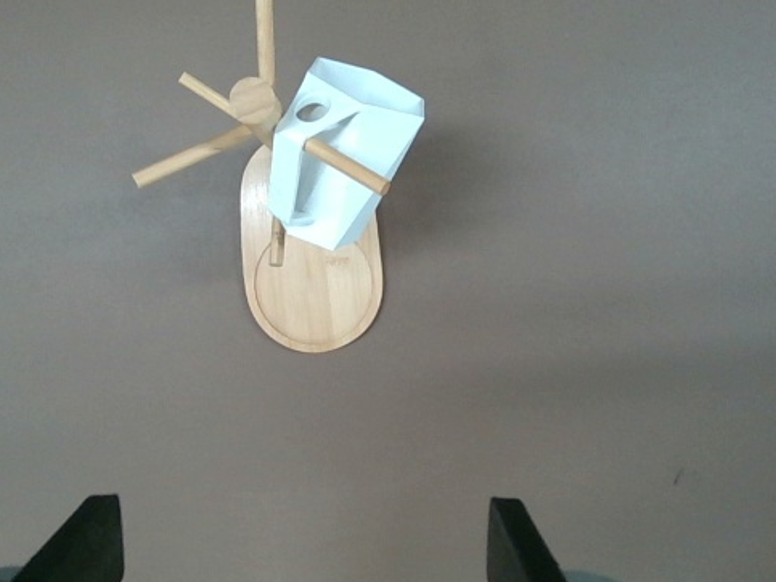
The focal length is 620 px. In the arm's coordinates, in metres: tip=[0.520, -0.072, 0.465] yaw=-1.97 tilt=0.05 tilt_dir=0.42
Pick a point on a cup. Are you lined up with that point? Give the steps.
Cup: pixel (351, 148)
Going straight down, the gripper lands at: (350, 335)
Error right in the picture: about 0.010 m
Error up in the picture: about 0.140 m
Picture right, in the arm's axes = (cos(yaw), sin(yaw)) = (cos(-1.97), sin(-1.97)) = (-0.389, -0.921)
Picture up, in the arm's axes = (-sin(yaw), cos(yaw)) = (0.921, -0.389)
Move = error right * picture right + error up * picture up = 0.010 * (-0.389, -0.921) + 0.140 * (0.921, -0.389) = (0.125, -0.064) m
Goal = tip + move = (0.520, -0.072) + (0.125, -0.064) = (0.645, -0.136) m
Length of the move = sqrt(0.125^2 + (-0.064)^2) = 0.140 m
Lined up (within 0.02 m)? 0.140 >= 0.02, so no
